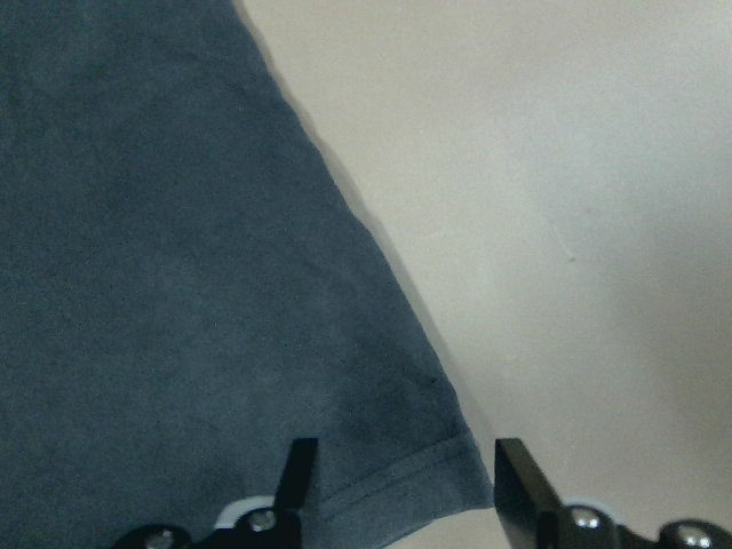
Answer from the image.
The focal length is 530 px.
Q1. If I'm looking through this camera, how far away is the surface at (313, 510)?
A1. 12 cm

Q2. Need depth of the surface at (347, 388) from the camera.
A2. 20 cm

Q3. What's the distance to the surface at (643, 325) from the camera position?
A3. 20 cm

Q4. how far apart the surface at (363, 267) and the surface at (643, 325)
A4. 11 cm

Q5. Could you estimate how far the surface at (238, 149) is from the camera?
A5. 22 cm

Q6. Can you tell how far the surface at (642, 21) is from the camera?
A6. 22 cm

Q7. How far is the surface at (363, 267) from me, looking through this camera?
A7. 21 cm

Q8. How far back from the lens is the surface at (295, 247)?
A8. 21 cm

